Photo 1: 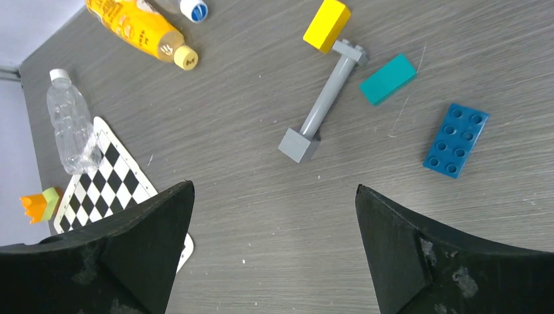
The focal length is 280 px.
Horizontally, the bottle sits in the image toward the left.
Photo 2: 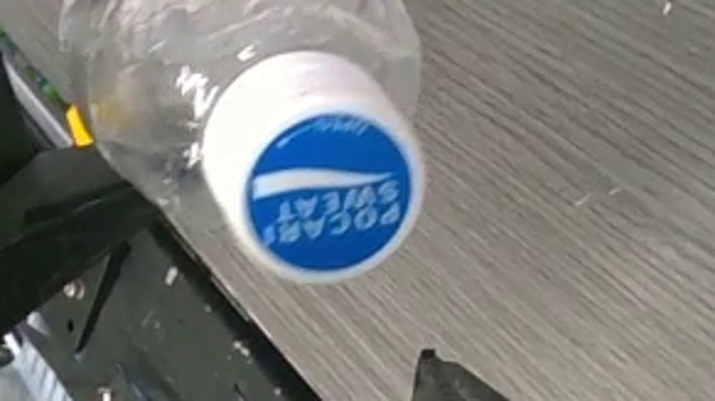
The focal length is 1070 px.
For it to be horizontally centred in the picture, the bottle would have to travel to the right.
